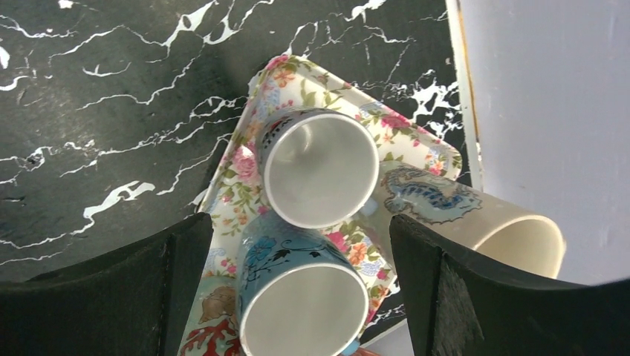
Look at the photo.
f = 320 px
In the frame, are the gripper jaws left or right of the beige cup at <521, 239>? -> left
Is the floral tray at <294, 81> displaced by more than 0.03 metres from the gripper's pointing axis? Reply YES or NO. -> NO
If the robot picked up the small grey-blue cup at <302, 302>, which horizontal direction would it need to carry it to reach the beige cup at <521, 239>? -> right
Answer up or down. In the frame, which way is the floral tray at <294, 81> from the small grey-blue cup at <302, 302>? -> up
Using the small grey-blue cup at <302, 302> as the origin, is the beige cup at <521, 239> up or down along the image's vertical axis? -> up
